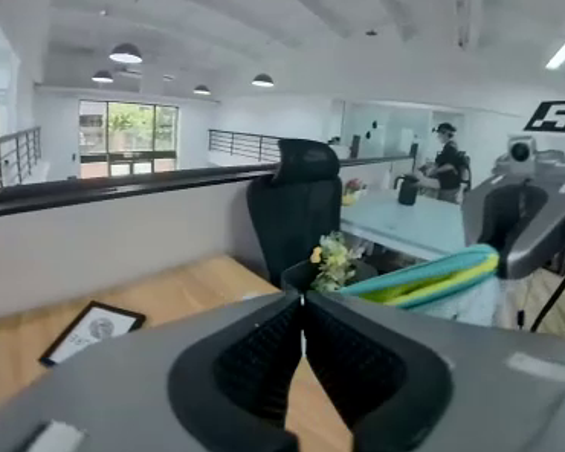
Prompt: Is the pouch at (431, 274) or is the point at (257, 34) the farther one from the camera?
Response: the point at (257, 34)

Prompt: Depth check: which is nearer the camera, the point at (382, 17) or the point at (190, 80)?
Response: the point at (382, 17)

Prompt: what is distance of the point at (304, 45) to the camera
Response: 15.6 ft

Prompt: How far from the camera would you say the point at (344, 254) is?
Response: 3.2 ft

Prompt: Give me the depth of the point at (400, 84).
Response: 13.2 ft

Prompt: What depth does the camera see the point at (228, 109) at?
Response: 20.4 ft

